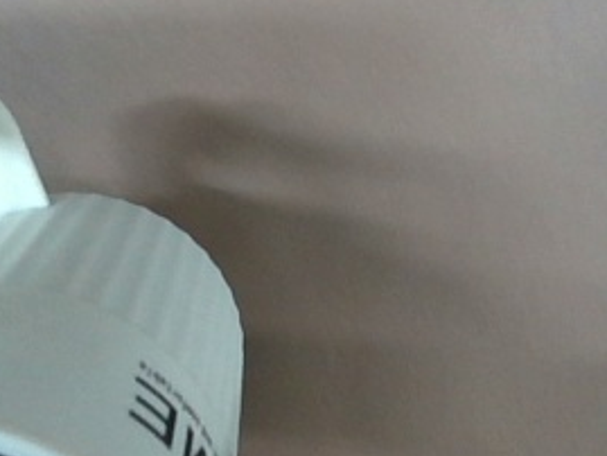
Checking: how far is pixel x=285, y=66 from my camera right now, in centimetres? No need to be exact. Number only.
22
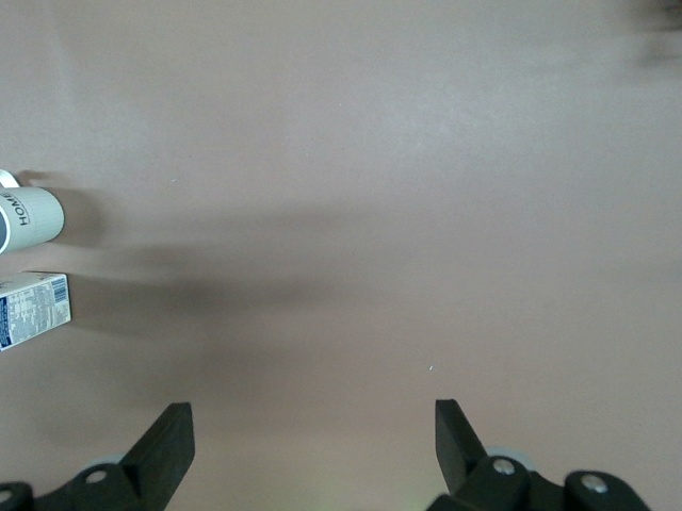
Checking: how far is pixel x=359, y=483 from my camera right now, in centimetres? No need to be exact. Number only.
65
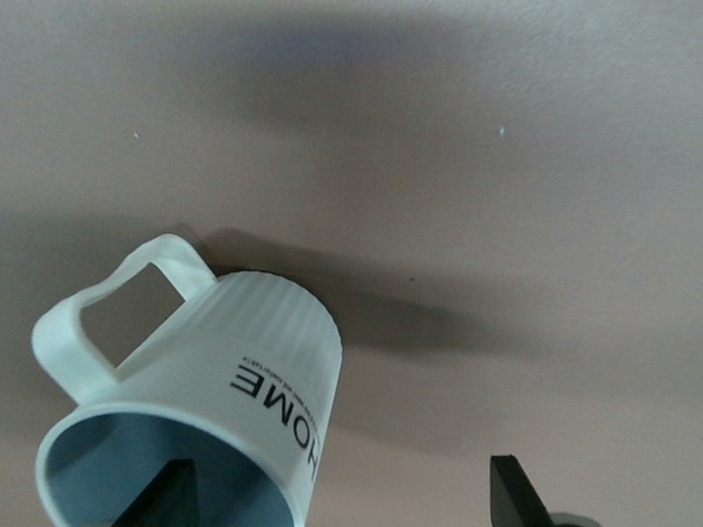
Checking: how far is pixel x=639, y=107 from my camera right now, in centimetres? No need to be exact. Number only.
17
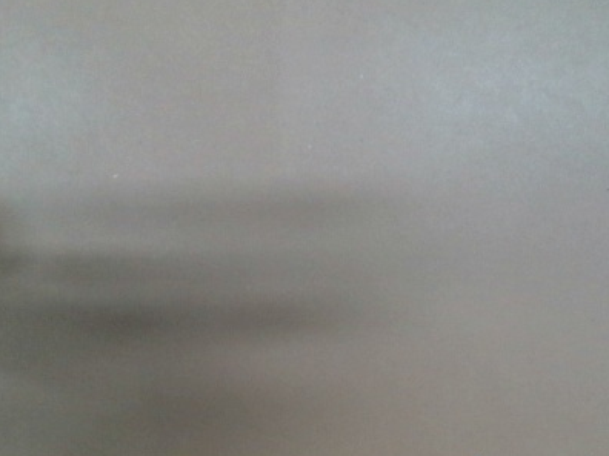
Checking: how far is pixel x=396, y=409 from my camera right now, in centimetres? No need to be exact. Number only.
57
